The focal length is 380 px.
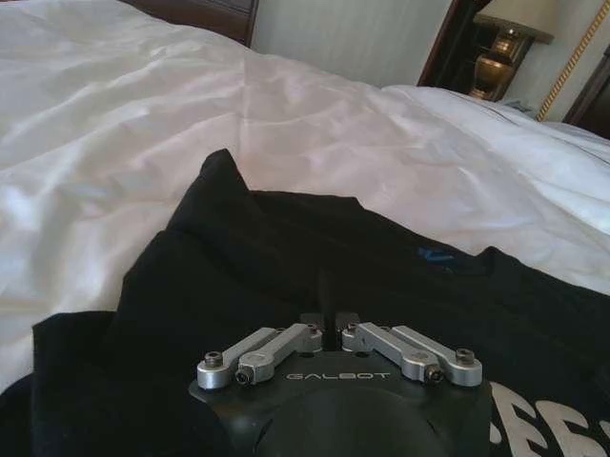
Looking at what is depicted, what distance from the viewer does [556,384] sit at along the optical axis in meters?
0.260

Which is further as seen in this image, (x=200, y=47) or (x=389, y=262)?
(x=200, y=47)

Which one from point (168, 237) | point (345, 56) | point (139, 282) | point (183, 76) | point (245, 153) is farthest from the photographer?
point (345, 56)

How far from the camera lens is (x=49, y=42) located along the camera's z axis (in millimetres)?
587

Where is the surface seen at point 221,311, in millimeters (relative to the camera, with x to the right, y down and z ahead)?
(-51, 47, 224)

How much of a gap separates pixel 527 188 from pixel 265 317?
665 mm

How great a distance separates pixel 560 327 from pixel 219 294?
11.65 inches

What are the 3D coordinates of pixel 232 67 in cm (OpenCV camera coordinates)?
(-16.2, -36.1, 81.2)

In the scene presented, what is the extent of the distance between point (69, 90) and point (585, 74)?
7.515ft

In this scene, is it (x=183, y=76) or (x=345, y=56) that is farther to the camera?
(x=345, y=56)

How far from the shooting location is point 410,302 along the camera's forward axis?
297 millimetres

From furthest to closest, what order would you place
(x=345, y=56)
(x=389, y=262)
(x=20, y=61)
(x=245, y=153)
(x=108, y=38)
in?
(x=345, y=56) > (x=108, y=38) > (x=20, y=61) > (x=245, y=153) > (x=389, y=262)

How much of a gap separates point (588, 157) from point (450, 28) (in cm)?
287.2

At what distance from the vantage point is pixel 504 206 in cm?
57.4

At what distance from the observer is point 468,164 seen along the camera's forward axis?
0.705 meters

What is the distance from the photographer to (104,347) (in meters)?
0.186

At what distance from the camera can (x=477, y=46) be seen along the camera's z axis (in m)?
3.125

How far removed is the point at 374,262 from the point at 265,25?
3.206m

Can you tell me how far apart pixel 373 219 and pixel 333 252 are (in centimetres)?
7.0

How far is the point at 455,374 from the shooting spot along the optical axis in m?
0.132

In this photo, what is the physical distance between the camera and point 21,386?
0.520ft

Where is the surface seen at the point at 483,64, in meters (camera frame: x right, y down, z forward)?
(1.024, -0.982, 2.165)

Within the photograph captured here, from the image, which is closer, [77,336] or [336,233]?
[77,336]
